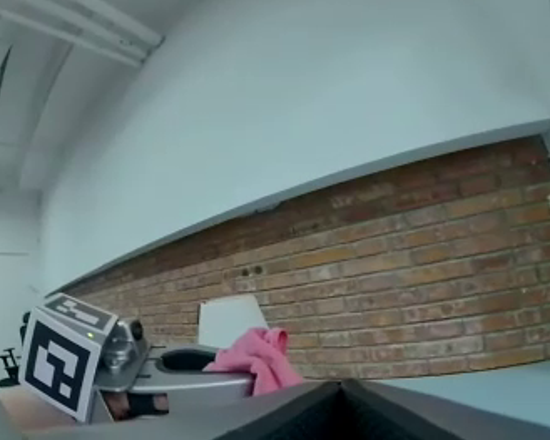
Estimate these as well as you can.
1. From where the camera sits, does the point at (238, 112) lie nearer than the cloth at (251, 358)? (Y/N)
N.
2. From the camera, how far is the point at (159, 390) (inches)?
6.2 inches.
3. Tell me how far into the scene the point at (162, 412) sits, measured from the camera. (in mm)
156 millimeters.
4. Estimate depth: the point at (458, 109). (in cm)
50.0 centimeters.
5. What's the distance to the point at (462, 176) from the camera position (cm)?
58.3 centimeters.
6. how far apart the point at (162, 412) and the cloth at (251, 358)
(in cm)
8.0 centimeters.
